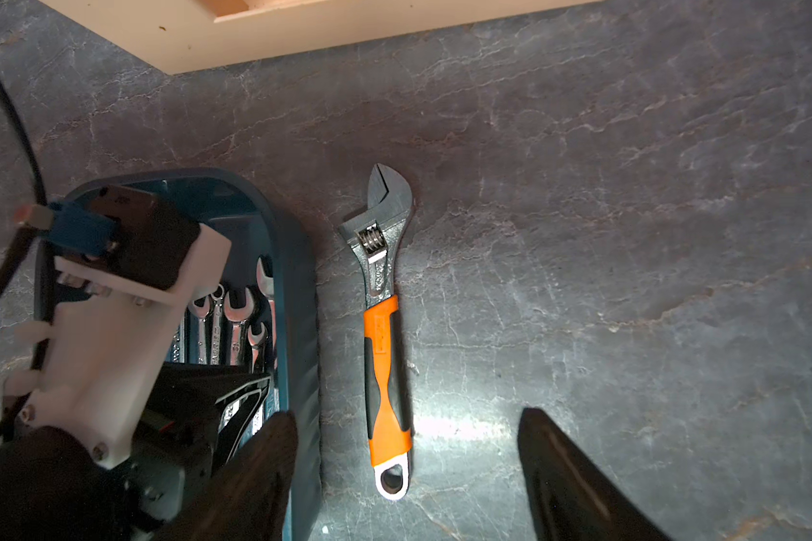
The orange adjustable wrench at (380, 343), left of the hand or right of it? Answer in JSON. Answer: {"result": "left"}
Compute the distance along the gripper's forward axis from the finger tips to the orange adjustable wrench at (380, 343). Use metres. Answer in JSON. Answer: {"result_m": 0.100}
